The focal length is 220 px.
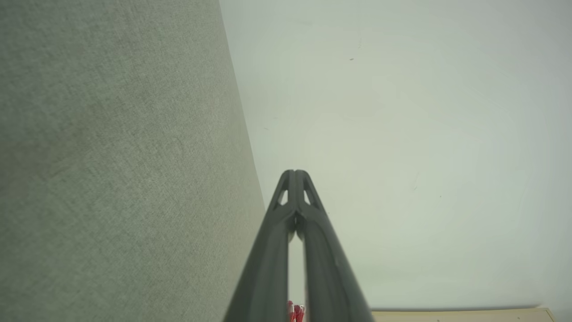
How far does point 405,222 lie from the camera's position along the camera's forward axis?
2.565ft

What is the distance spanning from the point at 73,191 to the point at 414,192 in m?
0.827

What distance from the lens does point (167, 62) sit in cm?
19.3

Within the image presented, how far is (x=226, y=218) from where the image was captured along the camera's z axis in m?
0.317

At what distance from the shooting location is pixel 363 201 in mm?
761

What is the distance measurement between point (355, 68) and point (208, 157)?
459 millimetres

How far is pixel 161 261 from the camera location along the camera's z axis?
186mm

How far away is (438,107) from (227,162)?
578 millimetres

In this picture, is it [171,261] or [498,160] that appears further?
[498,160]

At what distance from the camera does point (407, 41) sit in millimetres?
504

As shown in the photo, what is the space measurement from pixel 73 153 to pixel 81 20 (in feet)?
0.254

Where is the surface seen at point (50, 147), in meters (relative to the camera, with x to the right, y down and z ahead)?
(-0.122, -0.011, 0.106)

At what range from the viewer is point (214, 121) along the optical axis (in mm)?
290

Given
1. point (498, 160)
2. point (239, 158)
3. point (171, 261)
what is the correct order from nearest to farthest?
point (171, 261) < point (239, 158) < point (498, 160)

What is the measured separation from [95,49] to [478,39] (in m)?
0.699

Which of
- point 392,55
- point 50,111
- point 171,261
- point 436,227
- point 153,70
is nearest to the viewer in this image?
point 50,111

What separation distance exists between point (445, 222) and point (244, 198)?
2.508ft

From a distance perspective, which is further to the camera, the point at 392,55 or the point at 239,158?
the point at 392,55

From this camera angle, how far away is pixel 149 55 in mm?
170

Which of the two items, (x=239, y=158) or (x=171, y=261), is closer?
(x=171, y=261)

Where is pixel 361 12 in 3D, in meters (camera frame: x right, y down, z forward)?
(0.169, -0.356, 0.483)

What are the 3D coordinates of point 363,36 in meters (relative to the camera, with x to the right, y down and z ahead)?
(0.181, -0.317, 0.508)

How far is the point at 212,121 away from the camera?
286 mm
